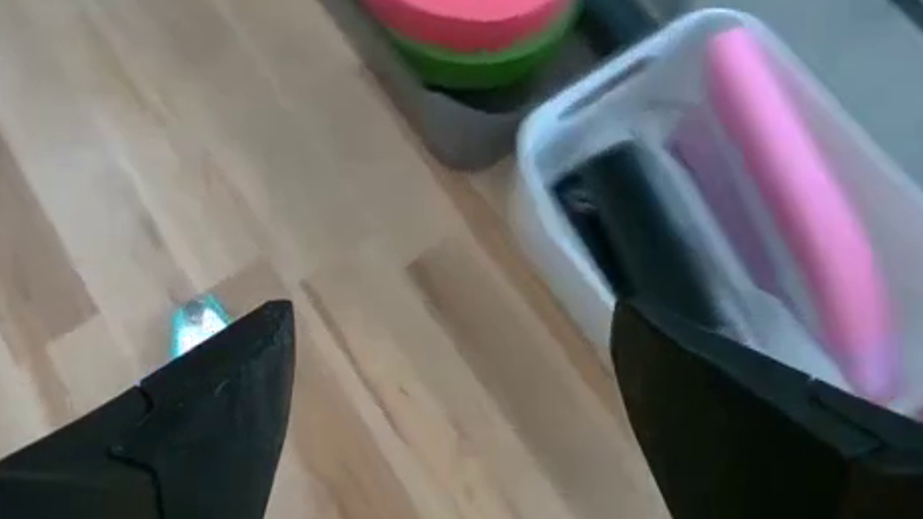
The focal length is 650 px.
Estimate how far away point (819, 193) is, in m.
0.279
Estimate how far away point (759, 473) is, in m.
0.071
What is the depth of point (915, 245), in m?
0.280
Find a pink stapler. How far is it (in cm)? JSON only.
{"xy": [801, 193], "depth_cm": 27.9}
